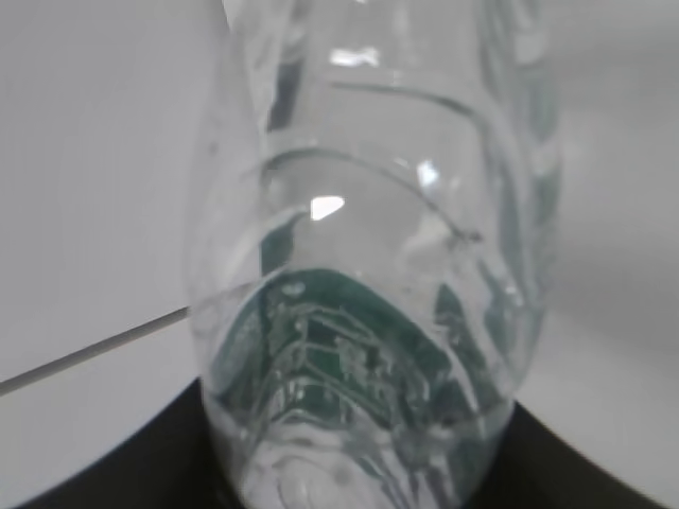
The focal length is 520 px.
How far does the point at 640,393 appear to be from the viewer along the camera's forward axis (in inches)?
9.25

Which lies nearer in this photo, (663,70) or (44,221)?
(663,70)

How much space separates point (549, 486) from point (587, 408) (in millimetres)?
218

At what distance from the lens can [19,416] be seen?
0.314 m

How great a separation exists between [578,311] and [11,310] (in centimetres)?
31.2

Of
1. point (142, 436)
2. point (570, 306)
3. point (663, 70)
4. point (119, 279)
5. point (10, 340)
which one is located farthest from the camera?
point (119, 279)

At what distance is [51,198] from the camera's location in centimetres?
32.3

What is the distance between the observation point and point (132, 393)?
0.355 m

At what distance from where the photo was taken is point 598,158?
217 mm

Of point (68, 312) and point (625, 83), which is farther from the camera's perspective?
point (68, 312)

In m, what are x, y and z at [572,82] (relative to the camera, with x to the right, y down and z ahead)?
(0.096, -0.064, 0.216)

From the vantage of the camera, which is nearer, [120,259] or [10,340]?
[10,340]

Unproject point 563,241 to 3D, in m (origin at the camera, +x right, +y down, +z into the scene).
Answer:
(0.103, 0.002, 0.242)

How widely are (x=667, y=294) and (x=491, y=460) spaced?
0.545 feet

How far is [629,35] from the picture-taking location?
0.194 metres

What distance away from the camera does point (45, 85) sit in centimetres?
32.3

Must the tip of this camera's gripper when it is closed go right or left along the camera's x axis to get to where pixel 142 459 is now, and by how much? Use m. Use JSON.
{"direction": "left", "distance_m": 0.030}

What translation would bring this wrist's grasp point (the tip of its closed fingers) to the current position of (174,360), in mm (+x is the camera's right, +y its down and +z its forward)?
(-119, 56, 251)

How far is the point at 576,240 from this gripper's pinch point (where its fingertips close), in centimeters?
15.9

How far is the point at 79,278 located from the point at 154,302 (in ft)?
0.166

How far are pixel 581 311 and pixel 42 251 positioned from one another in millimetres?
304

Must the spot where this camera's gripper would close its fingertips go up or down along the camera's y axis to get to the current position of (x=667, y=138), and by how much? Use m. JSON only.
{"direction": "up", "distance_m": 0.068}

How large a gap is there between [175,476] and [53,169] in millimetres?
306

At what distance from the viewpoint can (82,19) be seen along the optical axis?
33.7cm

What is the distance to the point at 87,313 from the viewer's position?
0.335m

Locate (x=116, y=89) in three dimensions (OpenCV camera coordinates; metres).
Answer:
(-0.148, -0.098, 0.349)

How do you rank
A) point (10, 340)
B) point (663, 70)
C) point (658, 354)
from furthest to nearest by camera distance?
point (10, 340) → point (658, 354) → point (663, 70)
